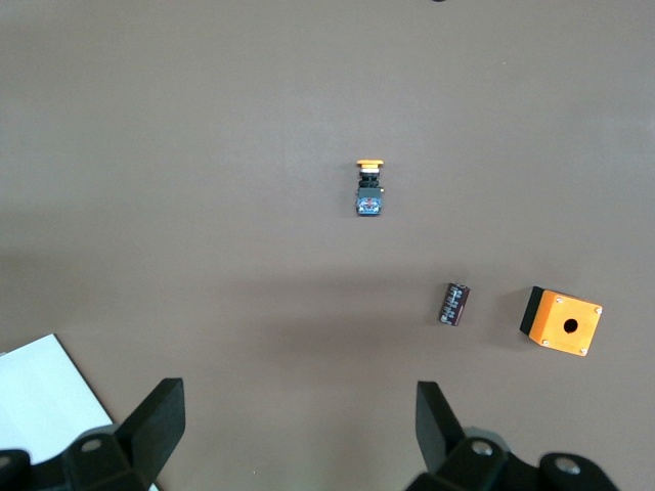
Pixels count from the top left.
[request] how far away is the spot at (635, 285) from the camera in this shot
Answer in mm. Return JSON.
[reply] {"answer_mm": 621}
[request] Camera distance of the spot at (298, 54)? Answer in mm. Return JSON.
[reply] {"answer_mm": 583}
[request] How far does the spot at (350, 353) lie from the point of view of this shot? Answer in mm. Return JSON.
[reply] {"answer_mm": 639}
